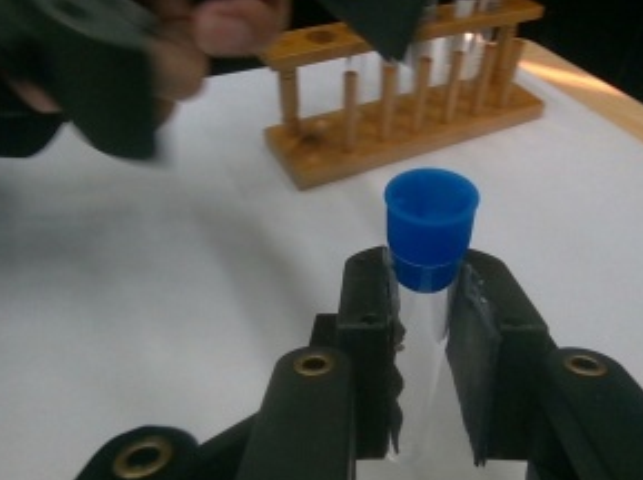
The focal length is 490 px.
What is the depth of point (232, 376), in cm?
24.5
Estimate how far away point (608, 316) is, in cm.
28.3
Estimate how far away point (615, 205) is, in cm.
35.6
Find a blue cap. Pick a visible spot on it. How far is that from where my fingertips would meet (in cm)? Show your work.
Where the fingertips would meet: pixel (411, 291), depth: about 11.2 cm
Blue cap: pixel (430, 196), depth: about 7.2 cm
Ahead = object depth - fingertip depth = 7.2 - 11.2 = -4.0 cm
Right of the fingertips: about 0.0 cm
Down from the fingertips: about -1.6 cm
Total distance = sqrt(ahead^2 + right^2 + down^2) = sqrt((-4.0)^2 + 0.0^2 + (-1.6)^2) = 4.3 cm
